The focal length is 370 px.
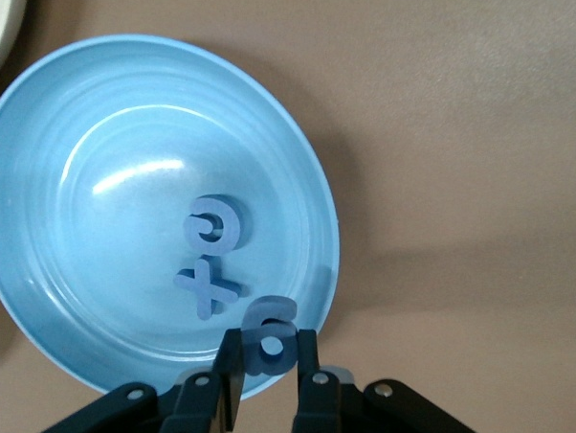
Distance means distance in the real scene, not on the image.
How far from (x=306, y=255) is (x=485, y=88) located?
0.116 metres

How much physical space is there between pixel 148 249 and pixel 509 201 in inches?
7.62

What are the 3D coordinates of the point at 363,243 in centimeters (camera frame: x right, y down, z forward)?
(4.0, 1.4, 19.5)

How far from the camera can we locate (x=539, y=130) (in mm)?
168

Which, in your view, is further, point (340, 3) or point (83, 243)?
point (83, 243)

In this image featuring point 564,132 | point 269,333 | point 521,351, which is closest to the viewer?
point 269,333

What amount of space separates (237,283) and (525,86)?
0.564ft

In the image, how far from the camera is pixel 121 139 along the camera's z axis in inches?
7.90

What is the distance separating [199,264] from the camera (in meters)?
0.202

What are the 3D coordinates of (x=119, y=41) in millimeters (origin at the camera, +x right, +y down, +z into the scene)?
(-75, -77, 163)

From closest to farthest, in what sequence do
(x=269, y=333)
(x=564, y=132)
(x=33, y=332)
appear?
(x=269, y=333)
(x=564, y=132)
(x=33, y=332)

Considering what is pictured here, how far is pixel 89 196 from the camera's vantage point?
0.213 meters

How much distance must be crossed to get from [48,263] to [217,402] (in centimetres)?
17.0

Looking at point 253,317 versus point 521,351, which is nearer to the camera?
point 253,317

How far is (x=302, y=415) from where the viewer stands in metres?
0.093

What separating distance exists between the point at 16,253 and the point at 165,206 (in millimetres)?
93

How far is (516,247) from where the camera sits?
0.597 ft

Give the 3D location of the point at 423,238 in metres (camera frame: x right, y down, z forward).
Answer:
(0.070, 0.011, 0.189)

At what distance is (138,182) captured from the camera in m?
0.206

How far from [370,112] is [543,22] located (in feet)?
0.269

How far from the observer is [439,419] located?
9.5cm

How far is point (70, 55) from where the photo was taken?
0.558ft

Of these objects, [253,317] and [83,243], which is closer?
[253,317]
